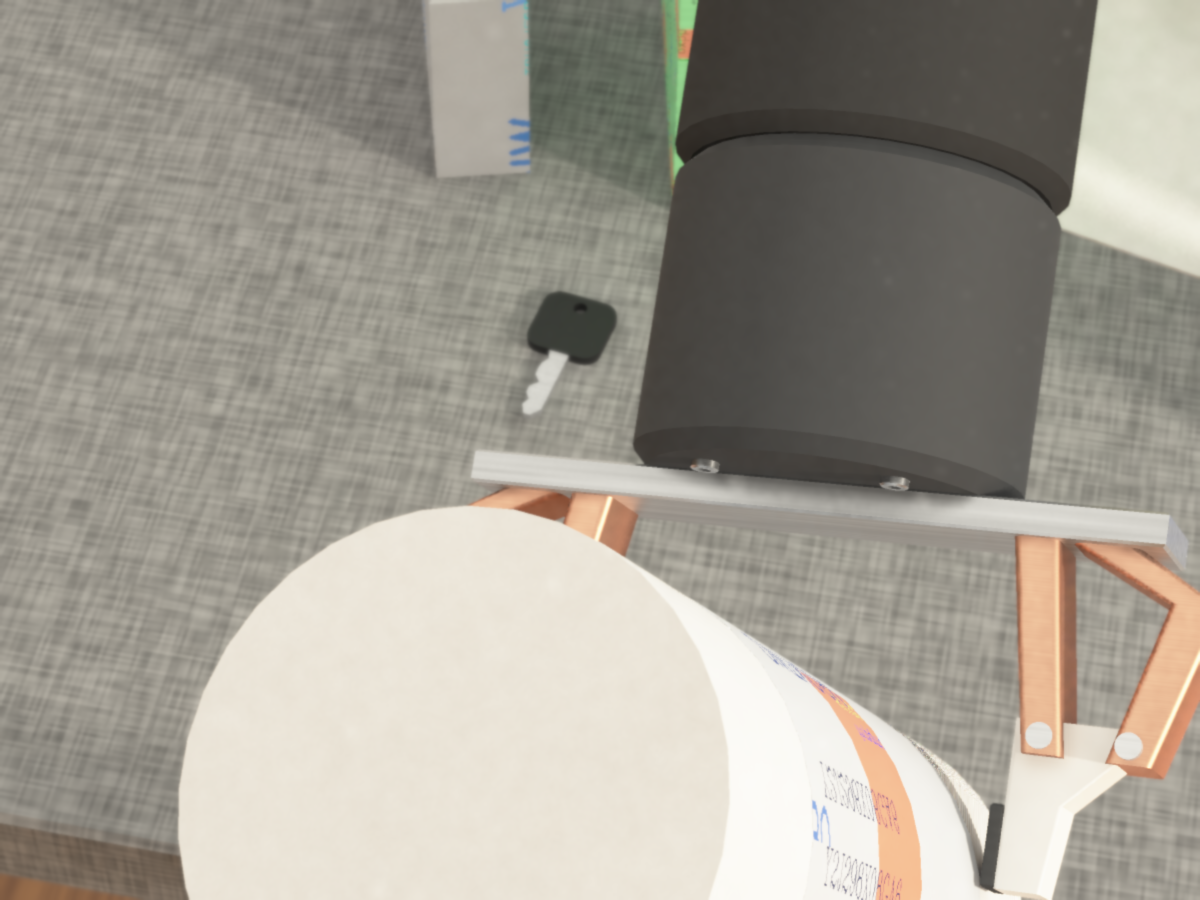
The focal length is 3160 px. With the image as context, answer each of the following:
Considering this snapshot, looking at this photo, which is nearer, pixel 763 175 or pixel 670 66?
pixel 763 175

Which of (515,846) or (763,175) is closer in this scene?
(515,846)

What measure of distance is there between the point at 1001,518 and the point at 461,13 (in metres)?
0.391

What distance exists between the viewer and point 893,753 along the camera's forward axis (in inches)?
19.82

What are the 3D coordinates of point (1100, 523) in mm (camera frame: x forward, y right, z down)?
(530, 84, 12)

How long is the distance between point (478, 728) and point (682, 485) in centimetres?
15.5

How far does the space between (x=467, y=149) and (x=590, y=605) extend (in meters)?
0.535

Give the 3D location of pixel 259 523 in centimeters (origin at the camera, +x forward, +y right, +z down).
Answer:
(85.4, -9.2, 2.0)

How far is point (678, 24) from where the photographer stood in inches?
34.55

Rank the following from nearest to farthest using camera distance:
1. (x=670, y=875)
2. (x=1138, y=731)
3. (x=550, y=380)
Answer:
(x=670, y=875) → (x=1138, y=731) → (x=550, y=380)

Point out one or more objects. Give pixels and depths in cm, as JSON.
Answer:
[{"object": "key", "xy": [565, 341], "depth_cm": 89.2}]

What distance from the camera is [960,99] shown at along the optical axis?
21.11 inches

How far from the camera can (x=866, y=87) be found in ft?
1.755

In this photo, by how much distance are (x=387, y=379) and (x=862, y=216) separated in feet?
1.217

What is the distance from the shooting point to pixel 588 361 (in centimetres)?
89.0

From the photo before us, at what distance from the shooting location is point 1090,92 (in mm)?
961

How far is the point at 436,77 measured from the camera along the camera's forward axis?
905 millimetres

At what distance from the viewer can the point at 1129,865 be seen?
2.584ft
